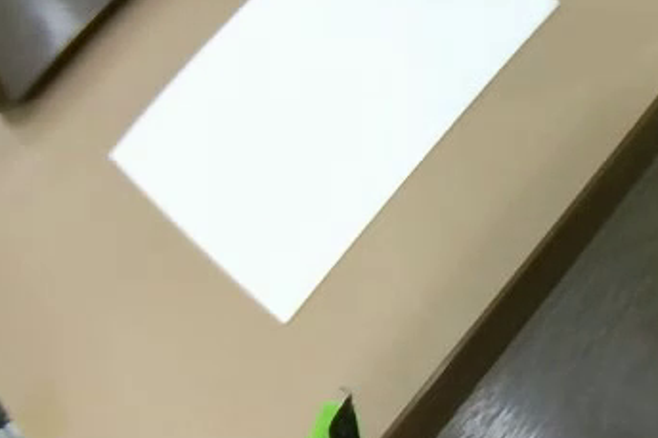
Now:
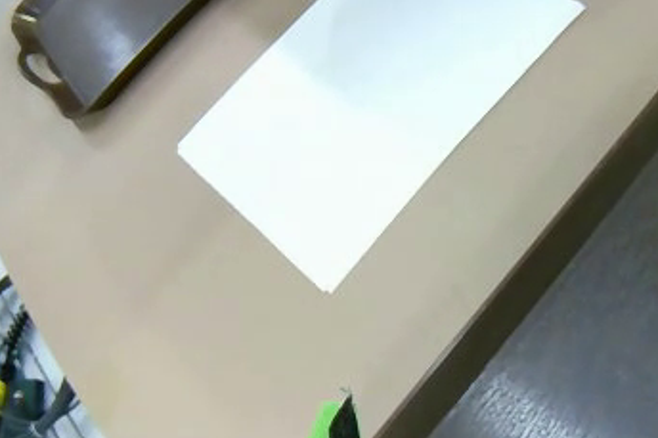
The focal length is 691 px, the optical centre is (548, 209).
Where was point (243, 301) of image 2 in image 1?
[189, 327]
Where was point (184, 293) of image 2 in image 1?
[124, 315]
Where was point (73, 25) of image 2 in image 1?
[4, 3]
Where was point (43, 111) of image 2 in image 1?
out of view
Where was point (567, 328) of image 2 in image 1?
[546, 368]
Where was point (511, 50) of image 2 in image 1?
[483, 53]
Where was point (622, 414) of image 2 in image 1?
out of view
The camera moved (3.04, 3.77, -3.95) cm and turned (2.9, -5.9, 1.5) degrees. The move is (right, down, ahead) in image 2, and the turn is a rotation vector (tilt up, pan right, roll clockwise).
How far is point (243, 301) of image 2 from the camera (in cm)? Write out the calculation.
Match in image 1: (189, 327)
Lens distortion: too large to triangulate
Depth ~ 46.7 cm
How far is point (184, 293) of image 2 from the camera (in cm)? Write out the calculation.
Match in image 1: (124, 315)
Lens distortion: too large to triangulate
Depth ~ 47.6 cm
